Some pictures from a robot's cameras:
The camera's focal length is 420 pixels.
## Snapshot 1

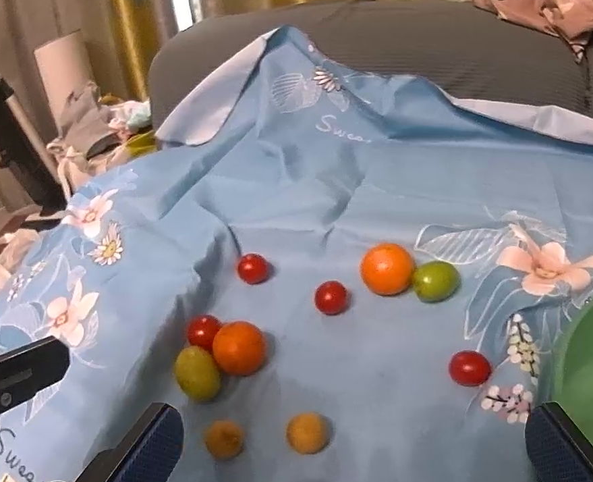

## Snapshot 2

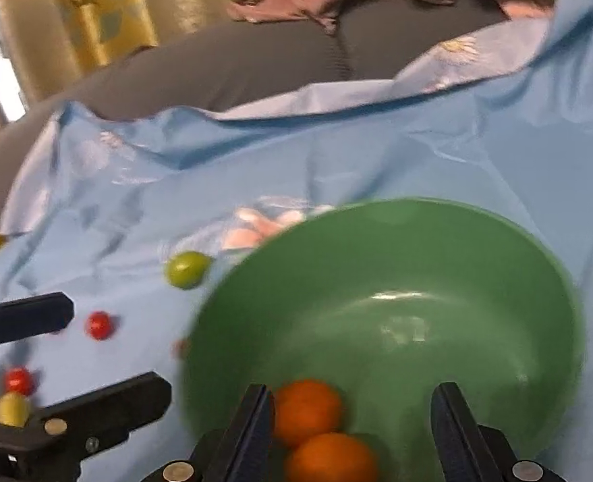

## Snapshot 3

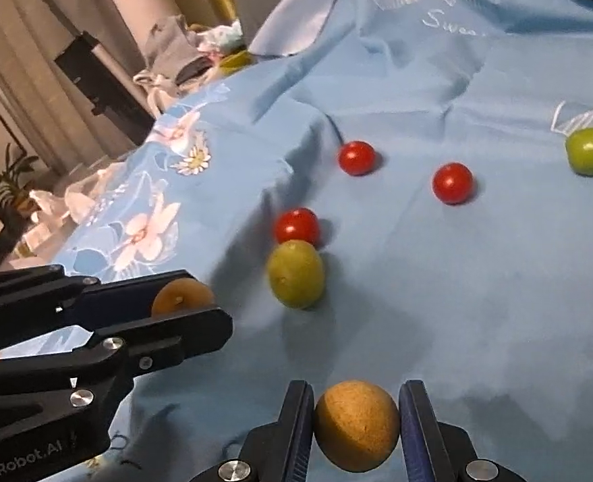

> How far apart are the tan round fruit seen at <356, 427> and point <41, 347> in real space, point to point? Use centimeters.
35.1
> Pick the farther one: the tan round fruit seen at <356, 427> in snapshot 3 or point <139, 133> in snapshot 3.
point <139, 133> in snapshot 3
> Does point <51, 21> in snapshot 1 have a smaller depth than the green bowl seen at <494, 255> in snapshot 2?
Nope.
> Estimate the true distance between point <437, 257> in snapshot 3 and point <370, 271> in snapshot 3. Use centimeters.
4.2
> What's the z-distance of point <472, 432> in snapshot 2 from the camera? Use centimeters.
8.2
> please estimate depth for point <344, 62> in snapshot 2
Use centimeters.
62.1
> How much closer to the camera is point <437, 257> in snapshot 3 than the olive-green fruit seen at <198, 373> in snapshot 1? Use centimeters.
4.7
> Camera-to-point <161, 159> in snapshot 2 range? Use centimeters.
65.0
